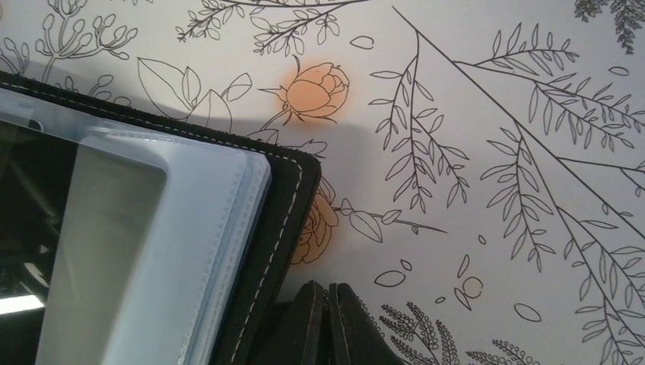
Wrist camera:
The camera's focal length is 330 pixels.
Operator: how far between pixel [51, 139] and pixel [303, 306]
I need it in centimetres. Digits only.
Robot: 8.9
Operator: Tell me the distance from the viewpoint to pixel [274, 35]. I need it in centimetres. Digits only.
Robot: 10.1
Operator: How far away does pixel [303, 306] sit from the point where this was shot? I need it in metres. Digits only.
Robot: 0.077
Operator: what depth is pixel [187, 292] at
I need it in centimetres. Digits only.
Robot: 8.0
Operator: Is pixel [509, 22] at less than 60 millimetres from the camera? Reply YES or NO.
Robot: NO.
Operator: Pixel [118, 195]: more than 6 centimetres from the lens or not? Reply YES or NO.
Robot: YES.
